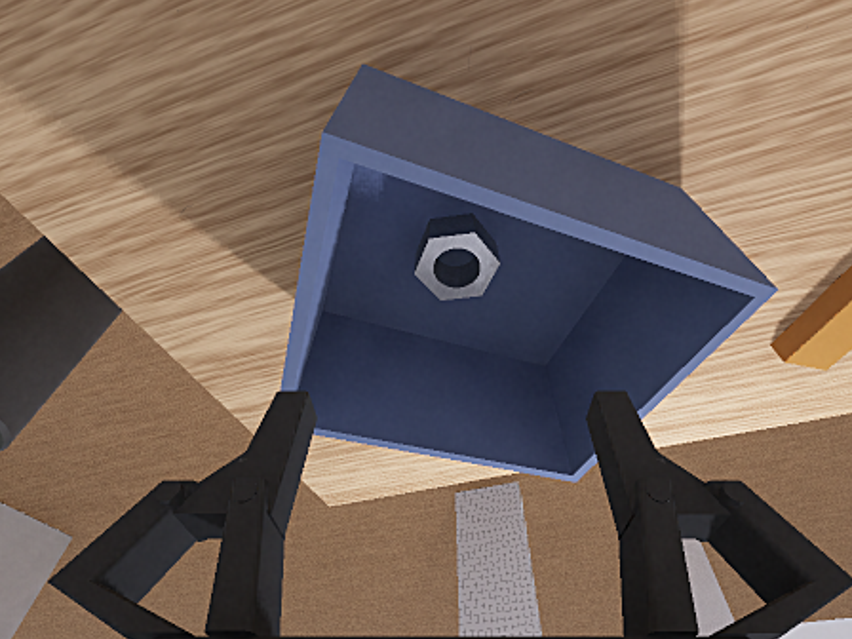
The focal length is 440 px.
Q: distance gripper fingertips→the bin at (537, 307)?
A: 0.169 meters
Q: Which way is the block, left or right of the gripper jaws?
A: right
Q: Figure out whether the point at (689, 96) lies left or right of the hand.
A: right
